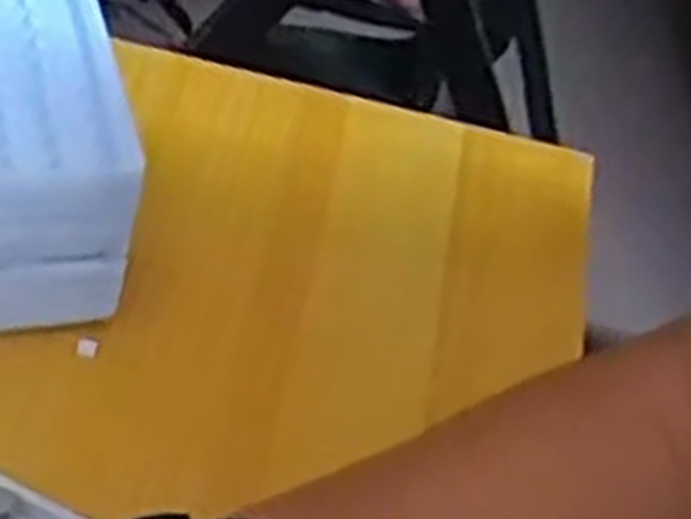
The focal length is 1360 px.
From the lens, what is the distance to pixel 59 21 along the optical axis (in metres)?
0.451

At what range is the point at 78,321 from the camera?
448 mm

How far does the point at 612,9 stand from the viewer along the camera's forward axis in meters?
1.531

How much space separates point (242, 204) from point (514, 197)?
10.5 centimetres

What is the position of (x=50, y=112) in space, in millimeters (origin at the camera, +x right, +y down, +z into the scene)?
(-92, -46, 421)

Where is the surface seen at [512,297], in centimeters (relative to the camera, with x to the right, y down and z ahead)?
(5.9, 1.4, 51.7)

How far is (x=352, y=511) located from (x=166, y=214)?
0.169 meters

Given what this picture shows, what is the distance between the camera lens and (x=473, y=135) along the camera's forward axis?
55.5cm

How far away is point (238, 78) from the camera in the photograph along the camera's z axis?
549 mm

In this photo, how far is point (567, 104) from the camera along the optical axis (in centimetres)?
159.9

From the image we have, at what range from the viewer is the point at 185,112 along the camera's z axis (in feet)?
1.732

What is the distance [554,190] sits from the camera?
1.806 ft

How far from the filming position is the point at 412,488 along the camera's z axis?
375 millimetres

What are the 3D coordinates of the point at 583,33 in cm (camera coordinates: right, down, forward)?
(24.6, -24.0, 154.9)
